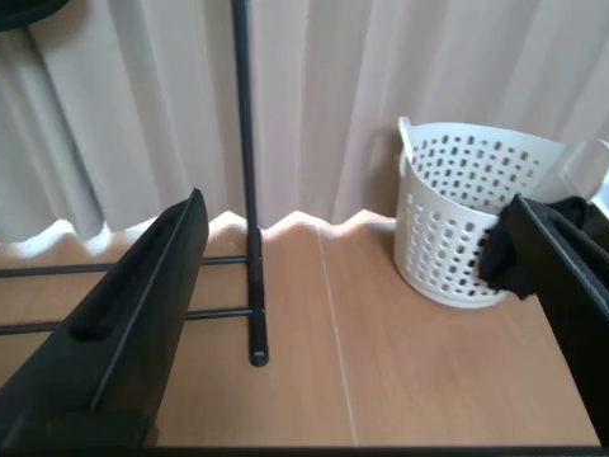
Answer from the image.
Query: Please compute the straight-line distance between pixel column 259, row 286 and pixel column 515, row 367. Measure in centimeters. Answer in JSON.
Result: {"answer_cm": 59.1}
Query: Please compute the straight-line distance between pixel column 241, row 59 and pixel column 36, row 192. Measure in centimeters. Answer in JSON.
Result: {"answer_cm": 68.6}
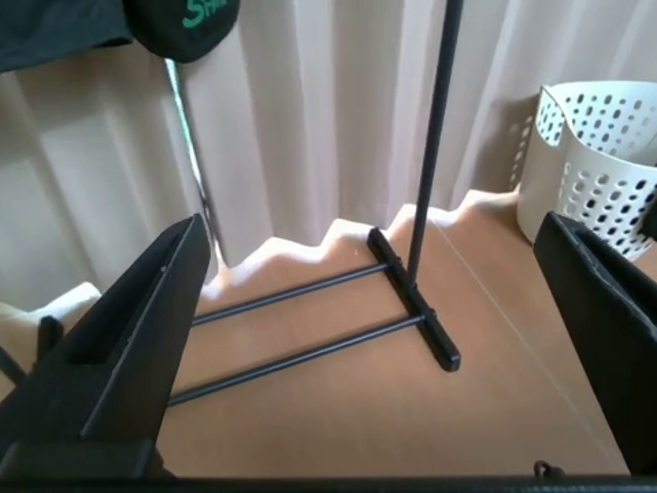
Query: Please compute the straight-line distance between pixel column 40, row 244 and pixel column 315, row 181. Measure in centimeters. Answer in JSON.
Result: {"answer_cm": 55.4}
Query: Please compute the straight-line distance between pixel column 219, row 400 and pixel column 270, row 251. Measure in centimeters. Answer in JSON.
Result: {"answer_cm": 38.2}
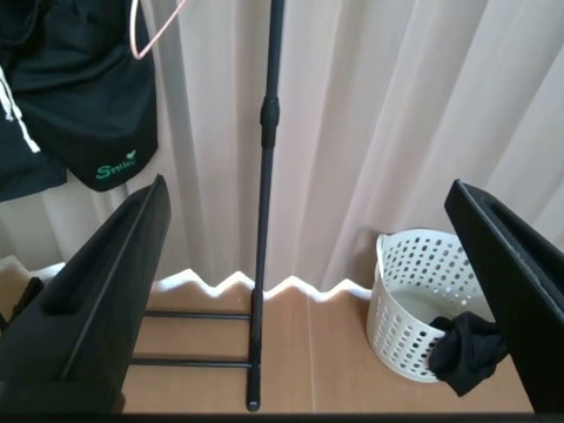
Query: Please compute the straight-line distance between pixel column 333, row 170 and pixel column 450, row 60. Measure in centimeters. Answer in JSON.
Result: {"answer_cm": 37.6}
Query: Please compute the straight-line distance between pixel column 250, row 394 and pixel column 432, row 302. Measure in centimeters. Answer in JSON.
Result: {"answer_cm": 68.6}
